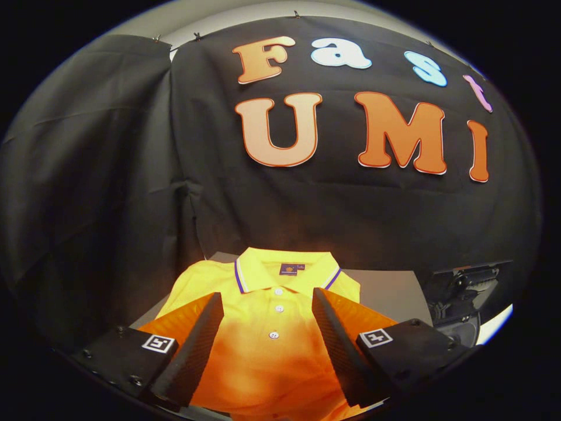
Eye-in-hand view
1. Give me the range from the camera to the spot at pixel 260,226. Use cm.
Approximately 82.3 cm.
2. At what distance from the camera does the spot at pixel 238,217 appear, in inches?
It's 32.9 in away.
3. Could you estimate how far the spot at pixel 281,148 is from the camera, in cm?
Depth: 66.5 cm.
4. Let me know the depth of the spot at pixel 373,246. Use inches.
It's roughly 27.8 in from the lens.
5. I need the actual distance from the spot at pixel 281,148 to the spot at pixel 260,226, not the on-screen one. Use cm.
Approximately 39.2 cm.
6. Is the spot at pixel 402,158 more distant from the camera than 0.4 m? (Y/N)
Y
